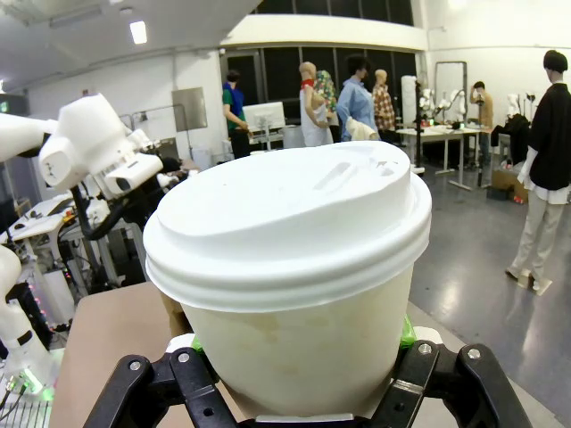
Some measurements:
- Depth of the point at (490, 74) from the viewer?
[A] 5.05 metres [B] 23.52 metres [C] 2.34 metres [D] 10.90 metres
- A
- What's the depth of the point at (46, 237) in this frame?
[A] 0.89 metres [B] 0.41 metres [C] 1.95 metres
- C
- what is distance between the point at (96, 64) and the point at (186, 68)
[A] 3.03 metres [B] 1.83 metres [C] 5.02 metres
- B
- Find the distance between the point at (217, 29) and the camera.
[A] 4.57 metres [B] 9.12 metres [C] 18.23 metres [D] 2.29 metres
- A
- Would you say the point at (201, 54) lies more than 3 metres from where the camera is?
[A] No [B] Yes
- B
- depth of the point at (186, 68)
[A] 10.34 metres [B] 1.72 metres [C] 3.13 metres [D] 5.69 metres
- D
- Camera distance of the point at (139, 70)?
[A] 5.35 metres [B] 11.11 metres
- A
